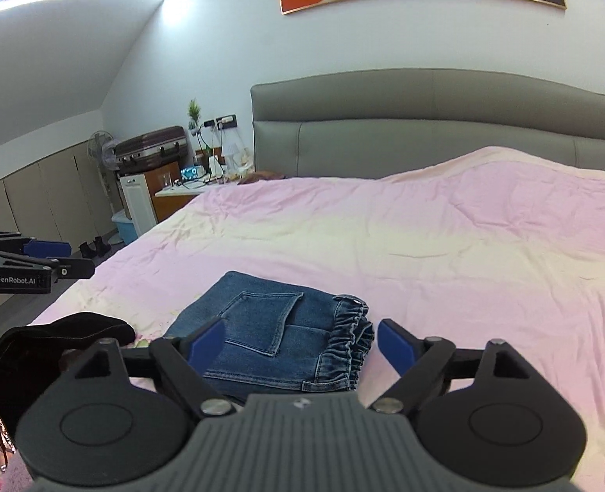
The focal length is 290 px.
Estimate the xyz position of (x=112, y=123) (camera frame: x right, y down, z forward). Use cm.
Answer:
(-197.7, -128.1, 237.2)

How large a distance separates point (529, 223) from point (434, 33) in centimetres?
99.1

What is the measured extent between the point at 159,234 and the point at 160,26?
6.610 ft

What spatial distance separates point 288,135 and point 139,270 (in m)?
0.981

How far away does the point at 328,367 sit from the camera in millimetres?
355

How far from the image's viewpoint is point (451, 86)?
3.129 feet

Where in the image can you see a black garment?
(52, 345)

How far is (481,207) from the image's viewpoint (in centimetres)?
73.1

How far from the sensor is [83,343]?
43.4 cm

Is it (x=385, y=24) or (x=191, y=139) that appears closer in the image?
(x=385, y=24)

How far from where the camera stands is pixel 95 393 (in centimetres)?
5.2

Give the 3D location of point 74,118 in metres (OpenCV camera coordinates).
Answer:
(-2.410, -1.360, 2.157)

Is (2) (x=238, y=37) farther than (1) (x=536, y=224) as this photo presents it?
Yes

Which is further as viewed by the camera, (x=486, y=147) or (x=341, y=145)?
(x=341, y=145)

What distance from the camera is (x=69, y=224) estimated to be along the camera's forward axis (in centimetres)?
232.0

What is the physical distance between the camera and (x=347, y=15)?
113.4cm

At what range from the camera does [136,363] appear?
0.246ft

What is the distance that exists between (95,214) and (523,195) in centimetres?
346.0
